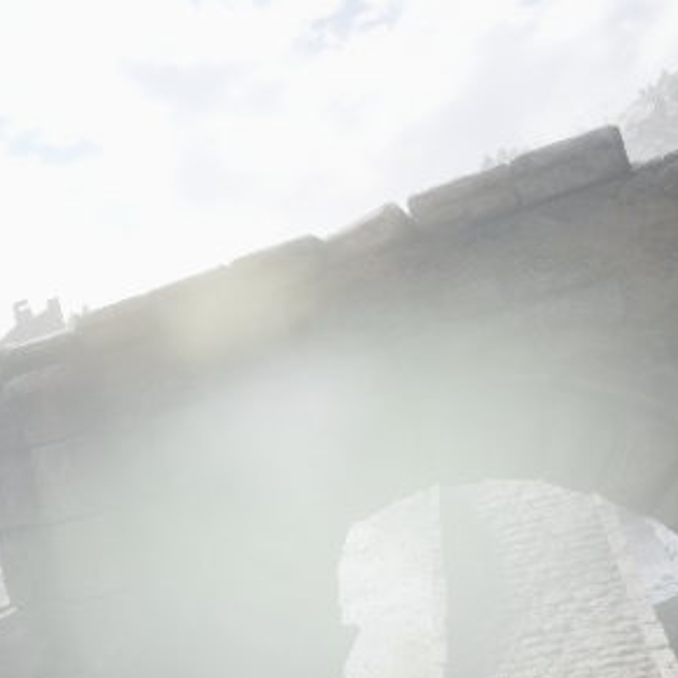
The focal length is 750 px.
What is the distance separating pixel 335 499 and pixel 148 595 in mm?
1763

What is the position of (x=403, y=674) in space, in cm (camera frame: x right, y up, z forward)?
(126, -709, 1584)

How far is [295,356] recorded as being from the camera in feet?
18.3

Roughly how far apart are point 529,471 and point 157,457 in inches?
109

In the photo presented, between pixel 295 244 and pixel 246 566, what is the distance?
8.11 feet

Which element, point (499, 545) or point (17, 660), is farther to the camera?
point (499, 545)

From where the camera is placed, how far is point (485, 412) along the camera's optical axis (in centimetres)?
529

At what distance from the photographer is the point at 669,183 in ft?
16.7

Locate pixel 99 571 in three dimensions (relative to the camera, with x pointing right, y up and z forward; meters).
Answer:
(-1.88, -1.82, 5.58)

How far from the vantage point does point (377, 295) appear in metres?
5.44

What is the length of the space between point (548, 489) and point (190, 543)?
14.8 meters

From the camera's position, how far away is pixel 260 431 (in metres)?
5.63

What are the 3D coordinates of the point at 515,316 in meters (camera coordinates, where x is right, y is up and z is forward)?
(1.16, 0.14, 5.28)

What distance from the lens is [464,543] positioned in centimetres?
1824

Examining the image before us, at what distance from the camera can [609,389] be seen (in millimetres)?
5055

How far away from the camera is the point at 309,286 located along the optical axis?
5537mm

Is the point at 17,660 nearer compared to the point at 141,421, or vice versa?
the point at 141,421

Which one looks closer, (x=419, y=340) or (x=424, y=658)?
(x=419, y=340)

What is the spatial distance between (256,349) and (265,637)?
2.19 meters

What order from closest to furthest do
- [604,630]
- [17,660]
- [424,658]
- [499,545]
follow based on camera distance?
1. [17,660]
2. [604,630]
3. [424,658]
4. [499,545]

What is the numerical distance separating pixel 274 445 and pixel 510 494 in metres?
14.8

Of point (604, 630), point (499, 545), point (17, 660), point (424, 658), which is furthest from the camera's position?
point (499, 545)

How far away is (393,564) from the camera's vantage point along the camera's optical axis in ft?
91.6
